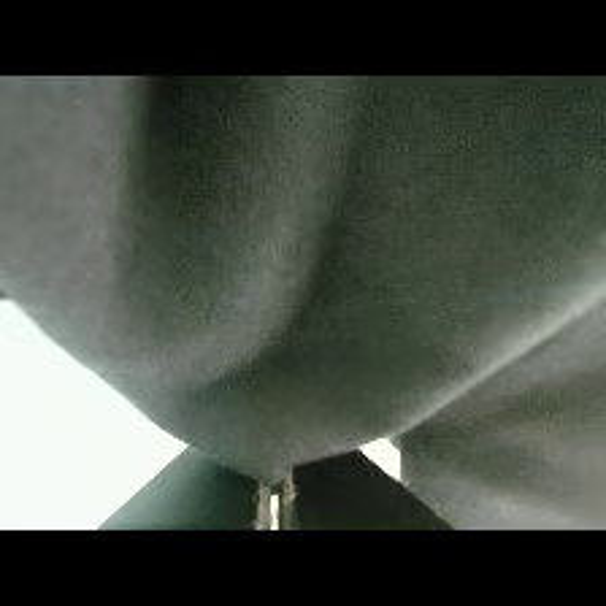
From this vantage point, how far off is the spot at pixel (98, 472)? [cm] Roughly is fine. 18 cm.
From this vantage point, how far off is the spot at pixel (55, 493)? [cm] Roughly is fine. 17 cm.
